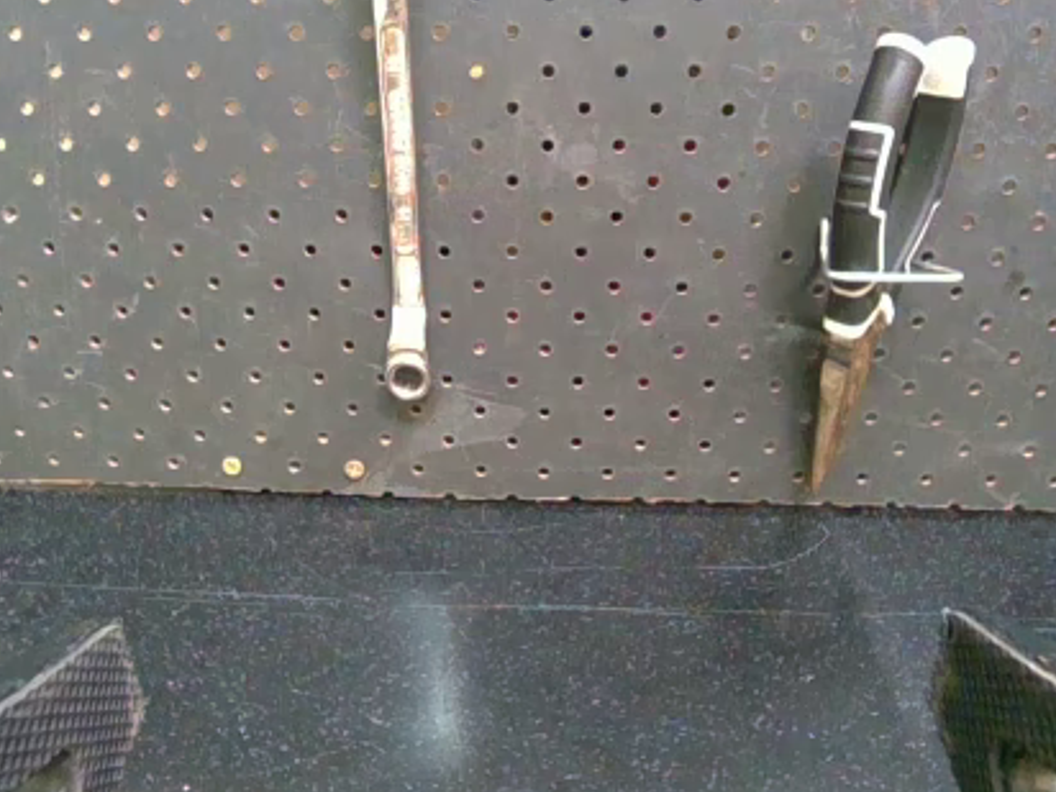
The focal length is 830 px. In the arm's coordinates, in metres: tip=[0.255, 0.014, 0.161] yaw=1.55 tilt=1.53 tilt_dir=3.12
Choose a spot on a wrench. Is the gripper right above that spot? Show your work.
Wrench: at (396, 129)
Going straight down, the gripper lands: below the picture
Gap right in the picture ≈ -0.057 m
Gap up in the picture ≈ 0.232 m
Picture right, in the arm's axes = (cos(yaw), sin(yaw)) = (cos(1.55), sin(1.55)) = (0.021, 1.000)
Picture up, in the arm's axes = (-sin(yaw), cos(yaw)) = (-1.000, 0.021)
Move = gap right × picture right + gap up × picture up = -0.057 × (0.021, 1.000) + 0.232 × (-1.000, 0.021) = (-0.233, -0.052) m
New position = tip + move = (0.255, 0.014) + (-0.233, -0.052) = (0.022, -0.038) m
Length of the move = √((-0.233)² + (-0.052)²) = 0.239 m
Lined up (within 0.02 m)? 0.239 ≥ 0.02, so no
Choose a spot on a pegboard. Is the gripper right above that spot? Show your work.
Pegboard: at (19, 231)
Going straight down, the gripper lands: below the picture
Gap right in the picture ≈ -0.210 m
Gap up in the picture ≈ 0.230 m
Picture right, in the arm's axes = (cos(yaw), sin(yaw)) = (cos(1.55), sin(1.55)) = (0.021, 1.000)
Picture up, in the arm's axes = (-sin(yaw), cos(yaw)) = (-1.000, 0.021)
Move = gap right × picture right + gap up × picture up = -0.210 × (0.021, 1.000) + 0.230 × (-1.000, 0.021) = (-0.234, -0.205) m
New position = tip + move = (0.255, 0.014) + (-0.234, -0.205) = (0.021, -0.191) m
Length of the move = √((-0.234)² + (-0.205)²) = 0.311 m
Lined up (within 0.02 m)? 0.311 ≥ 0.02, so no
